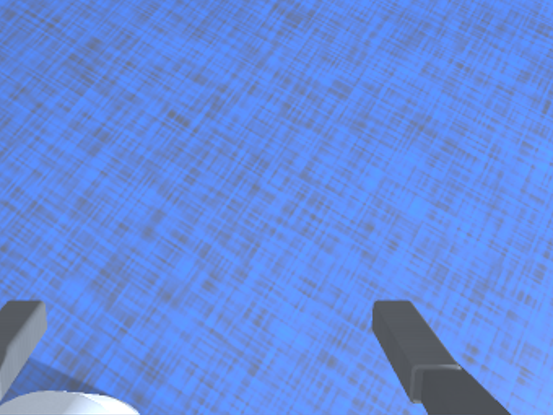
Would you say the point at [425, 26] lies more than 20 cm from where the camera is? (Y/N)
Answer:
Y
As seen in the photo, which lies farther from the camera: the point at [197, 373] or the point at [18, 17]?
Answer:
point at [18, 17]
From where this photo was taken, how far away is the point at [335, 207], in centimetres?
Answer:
27.6
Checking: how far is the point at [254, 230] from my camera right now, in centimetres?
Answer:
26.6
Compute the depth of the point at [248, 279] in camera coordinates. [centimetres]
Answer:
25.8
